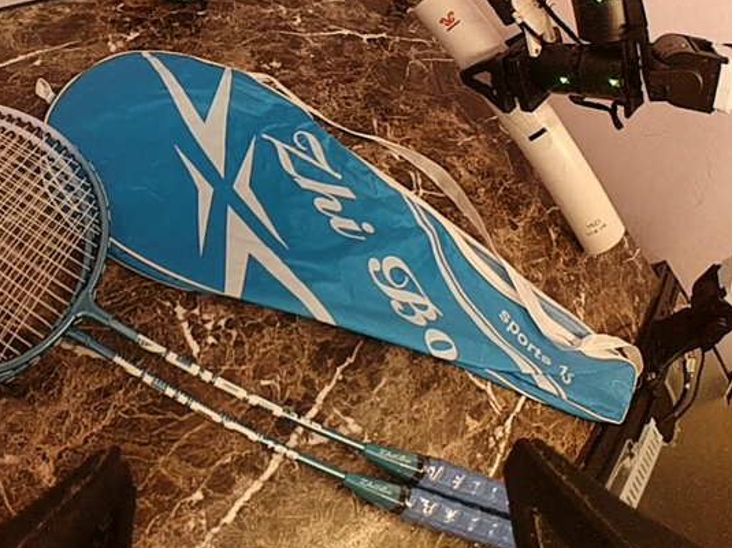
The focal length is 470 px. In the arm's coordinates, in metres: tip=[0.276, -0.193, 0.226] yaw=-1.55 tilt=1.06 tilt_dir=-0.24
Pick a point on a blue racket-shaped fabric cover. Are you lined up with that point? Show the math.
Blue racket-shaped fabric cover: pixel (238, 201)
Where the gripper would land if lowered vertically: (179, 488)
Error right in the image ≈ 0.023 m
Error up in the image ≈ 0.218 m
Image right, in the arm's axes = (cos(yaw), sin(yaw)) = (cos(-1.55), sin(-1.55)) = (0.021, -1.000)
Image up, in the arm's axes = (-sin(yaw), cos(yaw)) = (1.000, 0.021)
Move = error right × image right + error up × image up = 0.023 × (0.021, -1.000) + 0.218 × (1.000, 0.021) = (0.218, -0.018) m
New position = tip + move = (0.276, -0.193) + (0.218, -0.018) = (0.494, -0.211) m
Distance to move = √(0.218² + (-0.018)²) = 0.219 m
Lined up (within 0.02 m)? 0.219 ≥ 0.02, so no
